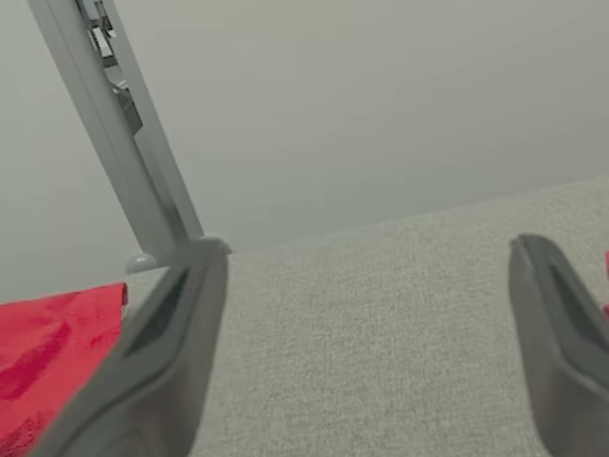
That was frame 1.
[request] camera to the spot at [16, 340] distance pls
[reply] 352 mm.
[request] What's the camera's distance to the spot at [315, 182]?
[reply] 703 mm.
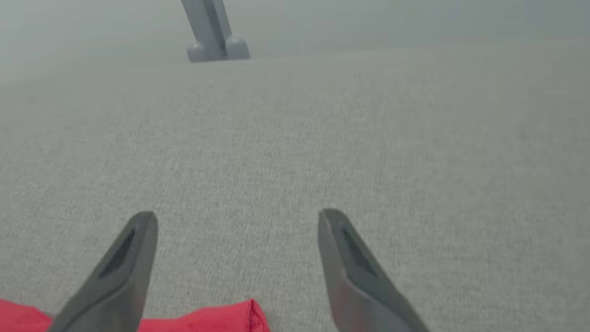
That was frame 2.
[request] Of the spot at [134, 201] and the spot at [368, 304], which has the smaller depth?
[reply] The spot at [368, 304].
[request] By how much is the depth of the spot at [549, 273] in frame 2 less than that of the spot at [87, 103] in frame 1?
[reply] 463 mm.
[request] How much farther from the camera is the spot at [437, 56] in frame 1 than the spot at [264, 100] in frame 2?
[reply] 280 mm.
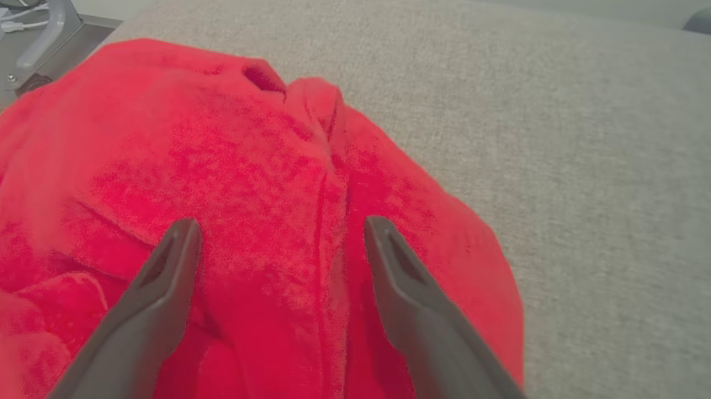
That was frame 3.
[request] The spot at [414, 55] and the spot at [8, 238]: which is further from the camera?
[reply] The spot at [414, 55].
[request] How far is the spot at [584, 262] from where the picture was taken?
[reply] 157 mm.
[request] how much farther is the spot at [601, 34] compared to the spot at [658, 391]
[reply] 112 mm.
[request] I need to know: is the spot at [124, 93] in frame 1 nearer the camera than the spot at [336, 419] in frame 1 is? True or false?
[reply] False.
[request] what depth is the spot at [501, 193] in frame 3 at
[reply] 173 mm.
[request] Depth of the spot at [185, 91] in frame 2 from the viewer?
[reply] 374 mm.
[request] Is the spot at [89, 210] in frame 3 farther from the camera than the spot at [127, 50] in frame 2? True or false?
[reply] False.
